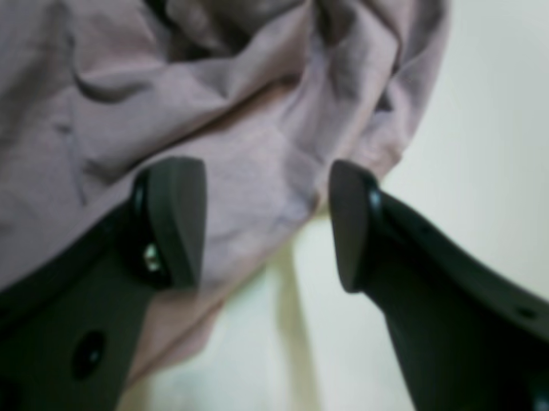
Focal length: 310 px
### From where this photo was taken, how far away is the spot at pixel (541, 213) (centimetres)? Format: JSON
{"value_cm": 19.9}

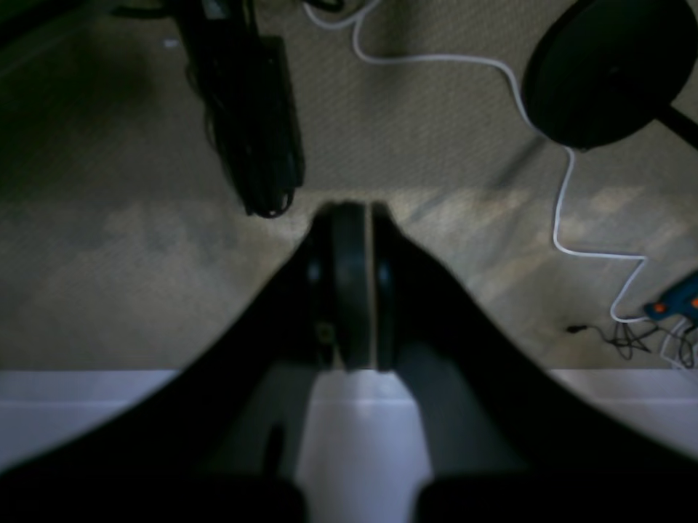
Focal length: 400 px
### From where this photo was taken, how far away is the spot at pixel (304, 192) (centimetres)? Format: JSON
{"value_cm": 68.6}

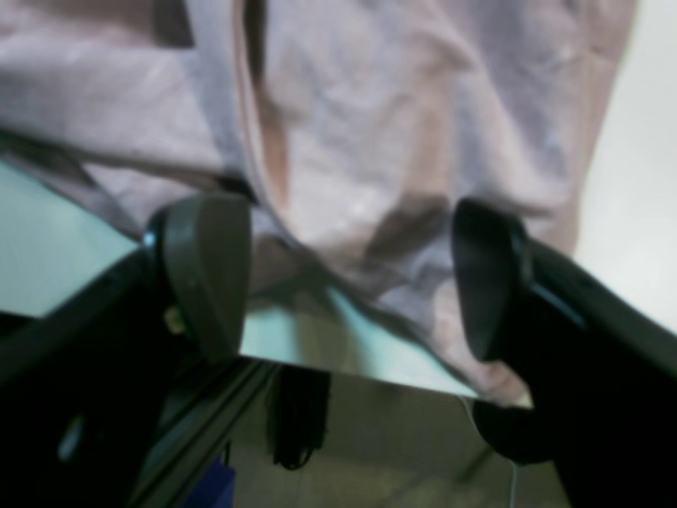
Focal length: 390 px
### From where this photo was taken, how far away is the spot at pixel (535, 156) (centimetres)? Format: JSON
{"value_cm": 12.6}

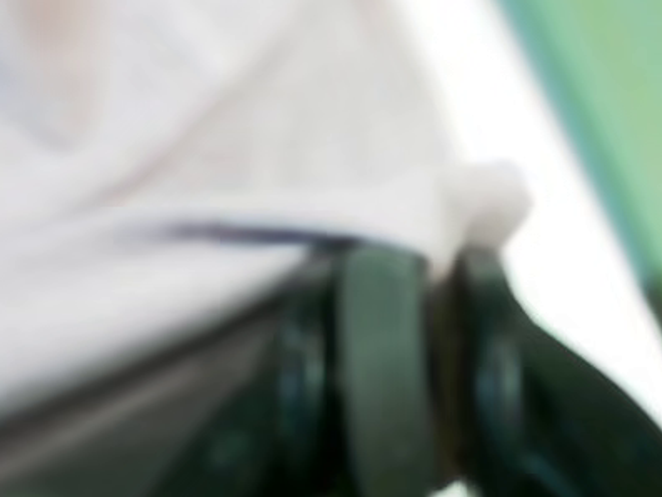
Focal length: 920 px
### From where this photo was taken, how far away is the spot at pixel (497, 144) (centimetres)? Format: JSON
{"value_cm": 19.3}

